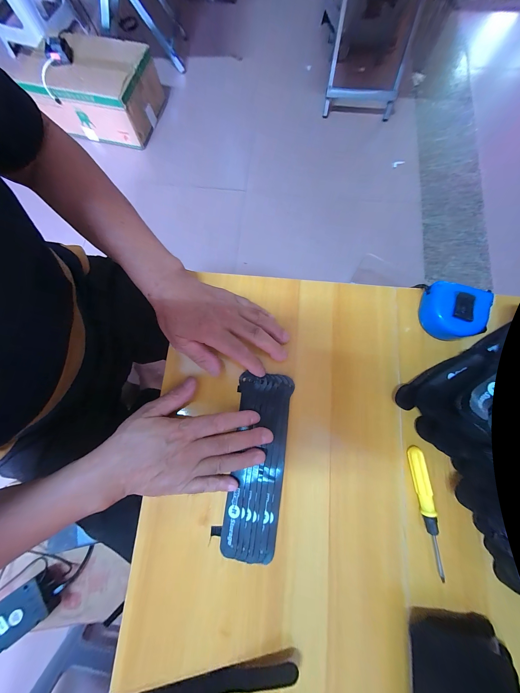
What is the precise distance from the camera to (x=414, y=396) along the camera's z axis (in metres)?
0.26

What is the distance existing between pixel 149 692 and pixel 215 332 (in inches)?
14.40

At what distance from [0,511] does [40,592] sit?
16.04 inches

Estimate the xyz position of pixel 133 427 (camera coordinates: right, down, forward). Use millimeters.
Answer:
(-136, 87, 253)

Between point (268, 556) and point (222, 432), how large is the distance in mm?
140

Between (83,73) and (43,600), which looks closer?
(43,600)

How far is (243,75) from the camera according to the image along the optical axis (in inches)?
46.30

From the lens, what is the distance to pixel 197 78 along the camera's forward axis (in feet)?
3.84

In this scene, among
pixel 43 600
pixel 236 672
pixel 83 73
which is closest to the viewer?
pixel 236 672

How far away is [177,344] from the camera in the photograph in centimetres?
27.4

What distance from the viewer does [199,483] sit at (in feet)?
0.84

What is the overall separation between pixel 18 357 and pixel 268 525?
377 millimetres

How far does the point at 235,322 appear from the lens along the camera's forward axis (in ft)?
0.89

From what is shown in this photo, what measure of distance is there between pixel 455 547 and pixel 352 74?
175.8 cm

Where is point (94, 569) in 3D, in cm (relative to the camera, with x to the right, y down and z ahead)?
(-34.5, 46.4, 49.0)

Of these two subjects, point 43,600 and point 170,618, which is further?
point 43,600

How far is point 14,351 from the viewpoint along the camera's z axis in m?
0.30

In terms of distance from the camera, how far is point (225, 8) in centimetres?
119.6

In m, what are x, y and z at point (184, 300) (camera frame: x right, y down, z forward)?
(-0.085, -0.053, 0.267)

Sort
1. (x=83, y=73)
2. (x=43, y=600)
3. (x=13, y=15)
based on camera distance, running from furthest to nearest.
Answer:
(x=13, y=15), (x=83, y=73), (x=43, y=600)

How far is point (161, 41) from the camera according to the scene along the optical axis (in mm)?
999

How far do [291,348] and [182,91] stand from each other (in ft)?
5.25

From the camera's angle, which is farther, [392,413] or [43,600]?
[43,600]
